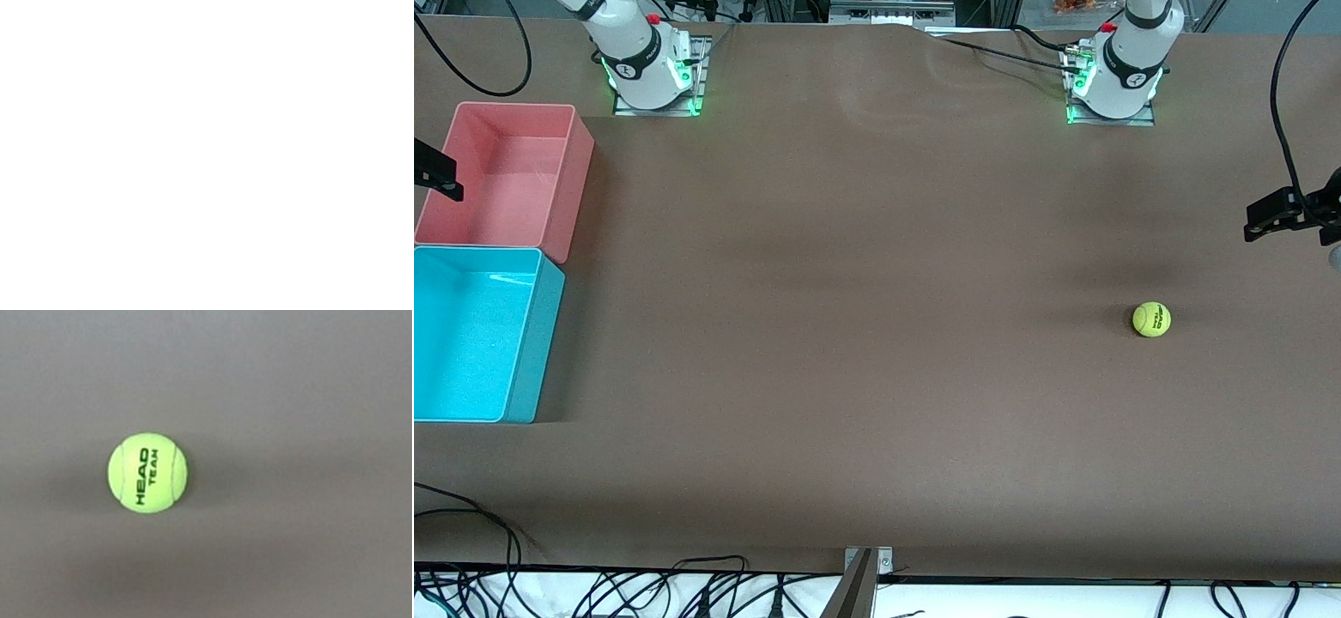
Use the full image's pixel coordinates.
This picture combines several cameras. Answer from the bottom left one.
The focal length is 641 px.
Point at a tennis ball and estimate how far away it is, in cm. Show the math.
Position in the image: (147, 475)
Endpoints: (107, 473), (188, 473)
Size in pixels = 188 - 107 = 81 px
Physical size ≈ 6.6 cm
Distance from the camera = focal length * physical size / size in pixels = 641 * 6.6 / 81 = 52.2 cm
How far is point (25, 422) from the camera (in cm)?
56.2
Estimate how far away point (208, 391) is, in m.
0.556
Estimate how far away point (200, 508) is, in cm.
57.7
